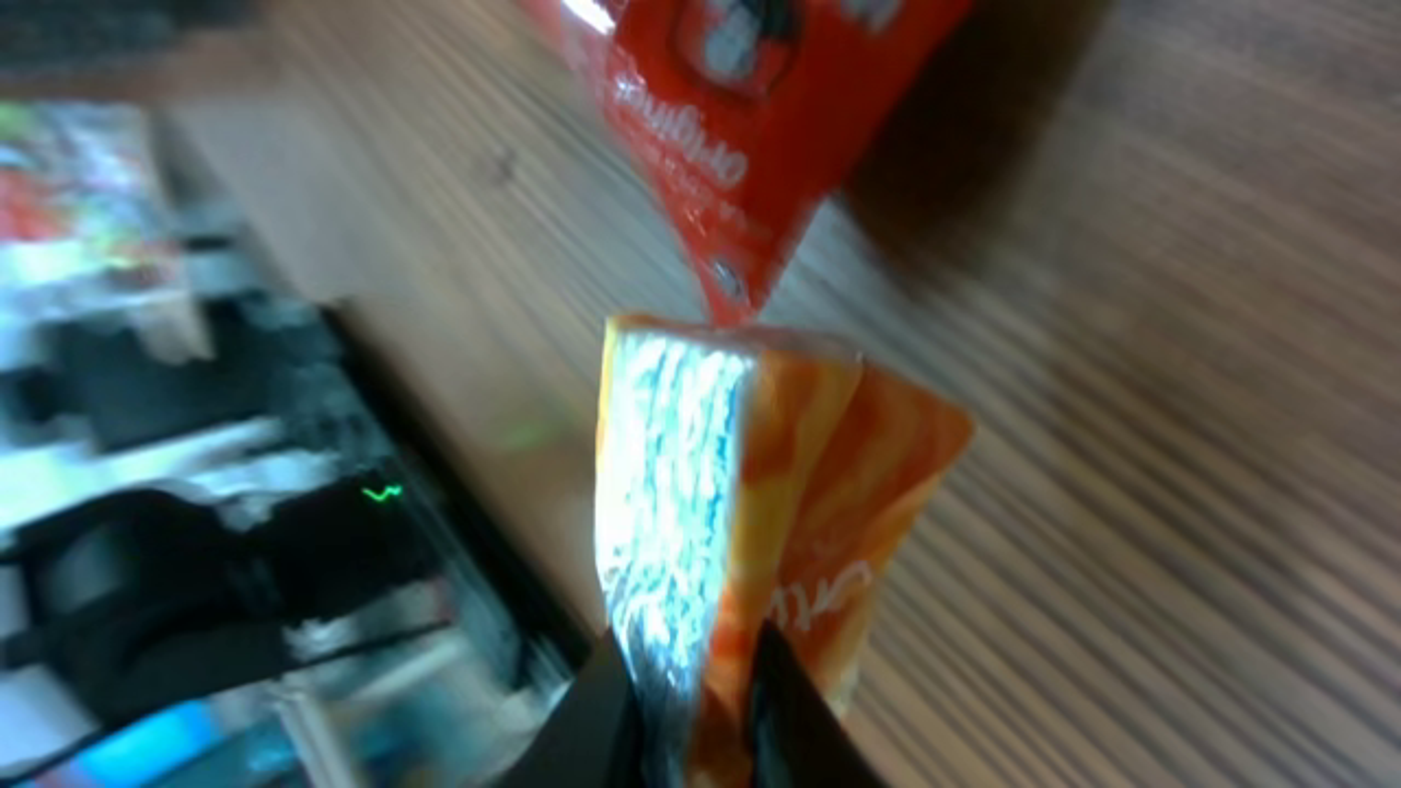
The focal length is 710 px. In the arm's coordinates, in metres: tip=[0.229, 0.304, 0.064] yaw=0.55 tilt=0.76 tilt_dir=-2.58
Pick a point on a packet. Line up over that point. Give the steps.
Packet: pixel (776, 449)
Where the gripper would land: (957, 447)
Offset right in the picture ≈ 0.012 m (measured parallel to the ground, though from here the point appears left of the landing spot)
Offset up in the picture ≈ 0.037 m
Picture right, in the arm's axes = (cos(yaw), sin(yaw)) = (cos(0.55), sin(0.55)) = (0.853, 0.523)
Picture up, in the arm's axes = (-sin(yaw), cos(yaw)) = (-0.523, 0.853)
Move = offset right * picture right + offset up * picture up = 0.012 * (0.853, 0.523) + 0.037 * (-0.523, 0.853) = (-0.009, 0.038) m
Target = tip + move = (0.229, 0.304) + (-0.009, 0.038) = (0.220, 0.342) m
Distance to move = sqrt((-0.009)^2 + 0.038^2) = 0.039 m
Already lined up (within 0.02 m)? 0.039 >= 0.02, so no
